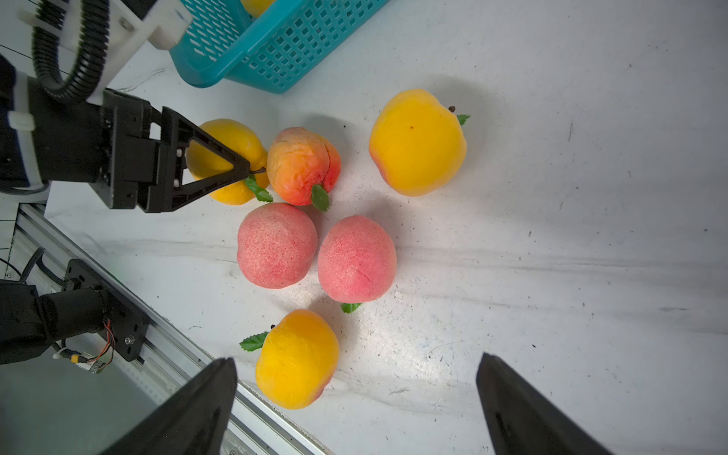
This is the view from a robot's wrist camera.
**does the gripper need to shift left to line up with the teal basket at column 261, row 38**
yes

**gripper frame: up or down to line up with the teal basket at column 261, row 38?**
up

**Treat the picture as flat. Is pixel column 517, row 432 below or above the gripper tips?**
below

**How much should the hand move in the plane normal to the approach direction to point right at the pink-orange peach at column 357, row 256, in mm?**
right by 1 millimetre / down by 22 millimetres

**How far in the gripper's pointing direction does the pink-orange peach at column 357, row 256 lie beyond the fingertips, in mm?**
109 millimetres

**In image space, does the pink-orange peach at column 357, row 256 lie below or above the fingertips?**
above

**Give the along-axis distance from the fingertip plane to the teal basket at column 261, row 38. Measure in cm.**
16.8 centimetres

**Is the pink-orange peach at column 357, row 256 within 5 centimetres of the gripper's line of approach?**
yes

